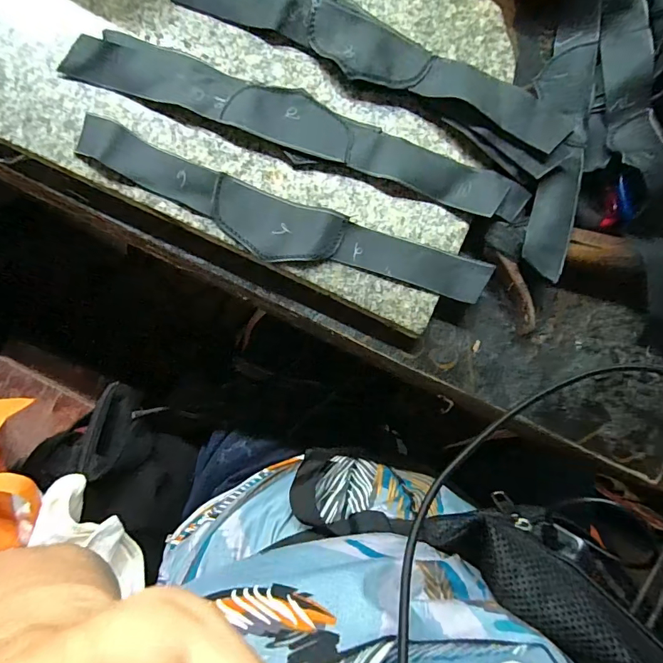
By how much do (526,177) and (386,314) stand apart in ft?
0.449

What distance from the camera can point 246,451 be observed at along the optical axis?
439mm

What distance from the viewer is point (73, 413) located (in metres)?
0.497

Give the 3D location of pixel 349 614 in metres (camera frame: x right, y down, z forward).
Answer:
(0.010, 0.148, 0.224)

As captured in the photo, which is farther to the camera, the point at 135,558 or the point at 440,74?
the point at 135,558

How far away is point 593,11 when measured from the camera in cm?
33.6

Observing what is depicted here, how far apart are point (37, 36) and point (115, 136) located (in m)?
0.099

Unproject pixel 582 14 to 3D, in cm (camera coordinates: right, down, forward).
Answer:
(19.8, -25.1, 33.9)

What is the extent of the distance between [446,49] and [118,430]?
0.439 meters

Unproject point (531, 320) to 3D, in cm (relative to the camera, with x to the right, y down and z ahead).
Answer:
(13.7, -0.8, 29.4)

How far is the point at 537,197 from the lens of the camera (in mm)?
300

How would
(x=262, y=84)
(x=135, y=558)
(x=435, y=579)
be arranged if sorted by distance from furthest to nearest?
(x=135, y=558)
(x=262, y=84)
(x=435, y=579)

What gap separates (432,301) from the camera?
0.962 feet

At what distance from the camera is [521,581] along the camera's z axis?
0.271 m

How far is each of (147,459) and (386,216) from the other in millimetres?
332

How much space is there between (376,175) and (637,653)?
338mm

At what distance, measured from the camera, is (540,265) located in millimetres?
289

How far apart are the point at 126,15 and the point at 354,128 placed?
7.20 inches

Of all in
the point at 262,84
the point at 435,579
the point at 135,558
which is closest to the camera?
the point at 435,579

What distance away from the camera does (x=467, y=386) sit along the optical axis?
0.303 m

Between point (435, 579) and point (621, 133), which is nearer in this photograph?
point (435, 579)

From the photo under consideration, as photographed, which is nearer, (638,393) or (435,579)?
(435,579)

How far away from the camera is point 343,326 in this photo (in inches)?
12.09
